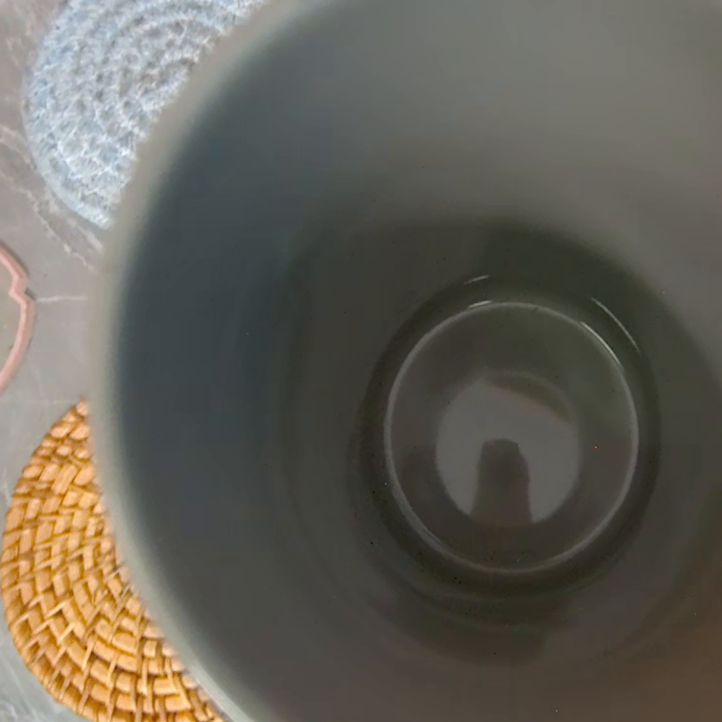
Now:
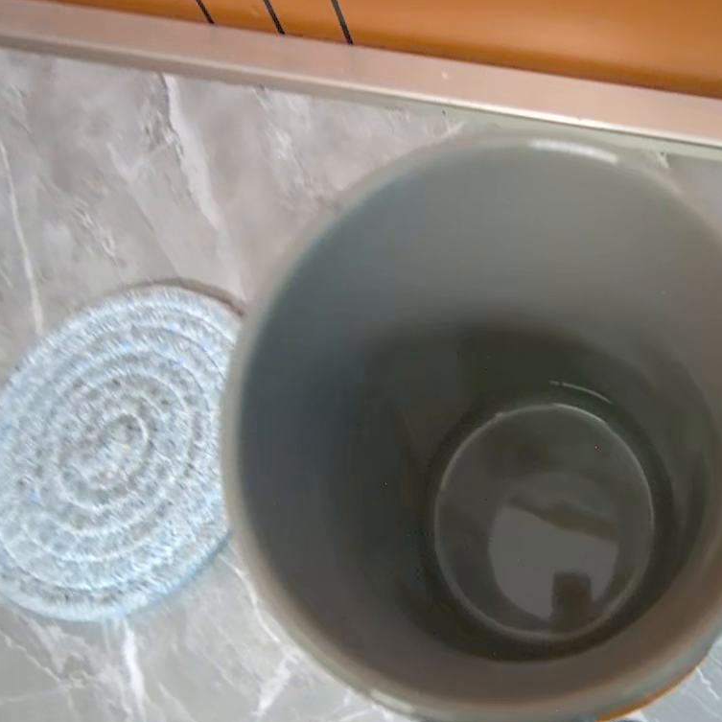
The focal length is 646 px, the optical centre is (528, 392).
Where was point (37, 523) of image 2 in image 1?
[98, 144]
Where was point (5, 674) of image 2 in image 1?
[63, 275]
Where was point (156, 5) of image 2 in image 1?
out of view
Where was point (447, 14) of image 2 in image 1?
out of view
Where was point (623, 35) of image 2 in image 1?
out of view
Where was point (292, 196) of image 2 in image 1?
out of view
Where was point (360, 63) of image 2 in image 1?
out of view
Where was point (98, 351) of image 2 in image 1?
out of view
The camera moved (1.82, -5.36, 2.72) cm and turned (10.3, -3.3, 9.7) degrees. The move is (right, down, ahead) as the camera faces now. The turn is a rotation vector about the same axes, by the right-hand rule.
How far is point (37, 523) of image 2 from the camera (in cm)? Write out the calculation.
In image 1: (98, 144)
Lens distortion: small, but non-square pixels can throw off triangulation
Depth by eye ≈ 21.2 cm
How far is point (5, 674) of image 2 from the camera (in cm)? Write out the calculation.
In image 1: (63, 275)
Lens distortion: small, but non-square pixels can throw off triangulation
Depth by eye ≈ 20.4 cm
